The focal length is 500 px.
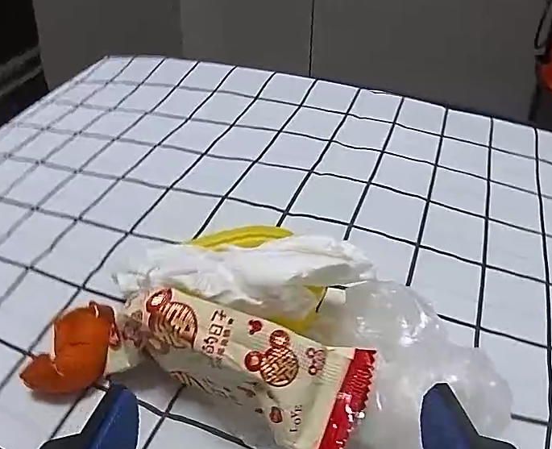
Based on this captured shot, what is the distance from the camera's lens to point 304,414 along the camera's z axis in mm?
136

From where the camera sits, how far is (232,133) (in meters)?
0.37

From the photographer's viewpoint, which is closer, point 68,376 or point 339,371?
point 339,371

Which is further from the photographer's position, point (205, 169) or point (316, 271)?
point (205, 169)

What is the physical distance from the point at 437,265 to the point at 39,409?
208 millimetres

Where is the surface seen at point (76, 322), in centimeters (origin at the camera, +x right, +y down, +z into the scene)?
(-8.6, 4.0, 19.7)

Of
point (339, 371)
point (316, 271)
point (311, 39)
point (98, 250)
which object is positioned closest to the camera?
point (339, 371)

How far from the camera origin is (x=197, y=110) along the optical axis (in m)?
0.40

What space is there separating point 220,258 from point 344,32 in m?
1.03

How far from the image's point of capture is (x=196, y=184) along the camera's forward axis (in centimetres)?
31.2

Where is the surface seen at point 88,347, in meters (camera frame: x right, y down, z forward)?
(-0.076, 0.048, 0.186)

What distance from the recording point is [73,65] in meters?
0.87

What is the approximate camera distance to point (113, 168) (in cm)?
33.0

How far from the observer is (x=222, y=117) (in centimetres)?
38.8

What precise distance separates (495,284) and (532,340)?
40 millimetres

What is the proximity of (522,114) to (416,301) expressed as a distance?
3.389 feet

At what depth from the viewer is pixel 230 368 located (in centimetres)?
14.4

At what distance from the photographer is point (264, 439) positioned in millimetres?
171

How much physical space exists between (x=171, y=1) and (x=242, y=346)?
1181 mm

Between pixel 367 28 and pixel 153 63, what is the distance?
732mm

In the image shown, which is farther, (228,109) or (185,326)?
(228,109)

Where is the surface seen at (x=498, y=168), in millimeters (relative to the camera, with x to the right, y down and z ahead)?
(162, -44, 336)

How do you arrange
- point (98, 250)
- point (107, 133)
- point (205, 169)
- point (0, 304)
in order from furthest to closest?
1. point (107, 133)
2. point (205, 169)
3. point (98, 250)
4. point (0, 304)
